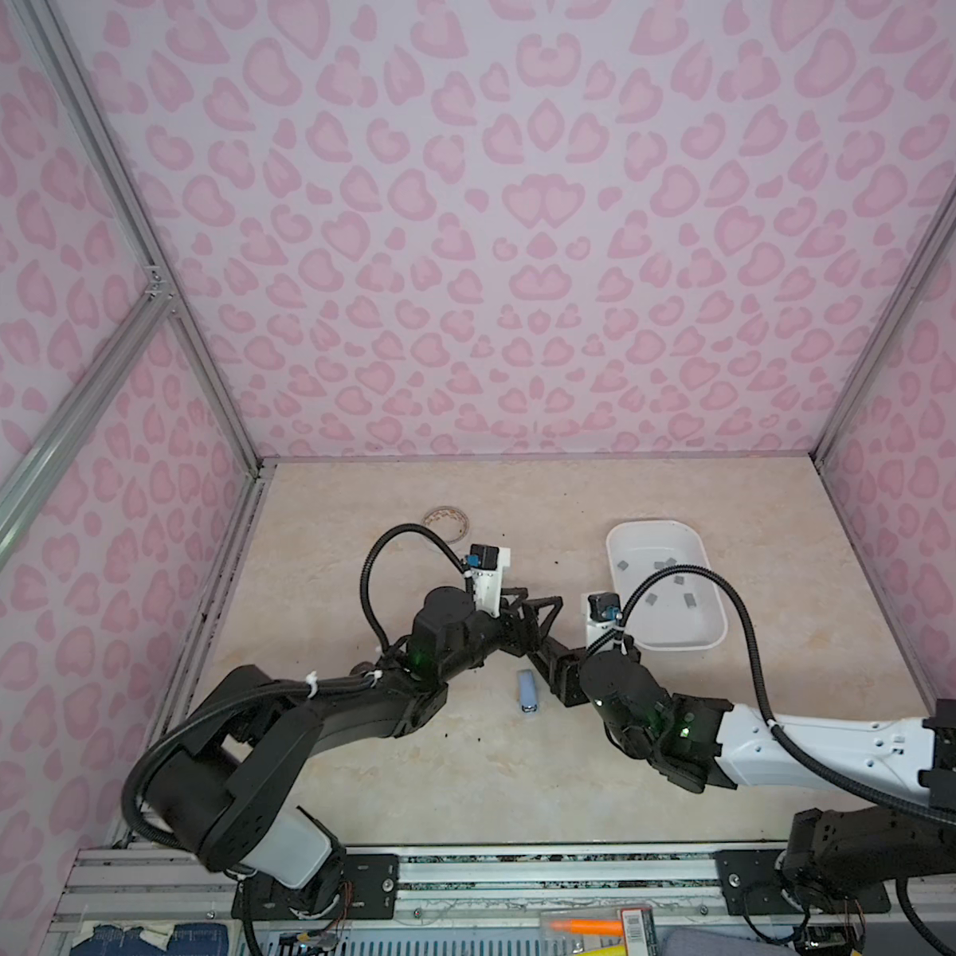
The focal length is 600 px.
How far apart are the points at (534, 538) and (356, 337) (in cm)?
48.2
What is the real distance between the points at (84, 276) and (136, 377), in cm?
16.5
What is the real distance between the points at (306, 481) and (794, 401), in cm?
98.4
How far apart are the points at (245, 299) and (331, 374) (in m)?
0.19
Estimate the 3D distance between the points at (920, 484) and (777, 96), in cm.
64.3
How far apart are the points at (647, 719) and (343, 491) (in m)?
0.79
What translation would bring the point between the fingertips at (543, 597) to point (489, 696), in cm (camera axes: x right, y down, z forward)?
-7.9, 16.1, 5.8
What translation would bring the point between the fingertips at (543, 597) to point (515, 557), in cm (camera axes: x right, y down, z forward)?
-3.6, -3.9, 22.4
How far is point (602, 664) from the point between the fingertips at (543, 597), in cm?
23.3
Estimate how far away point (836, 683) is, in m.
0.92
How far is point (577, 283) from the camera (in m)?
0.99
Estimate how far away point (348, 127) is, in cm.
81.5
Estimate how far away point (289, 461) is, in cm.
124.9
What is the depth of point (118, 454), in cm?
86.9
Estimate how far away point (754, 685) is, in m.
0.58
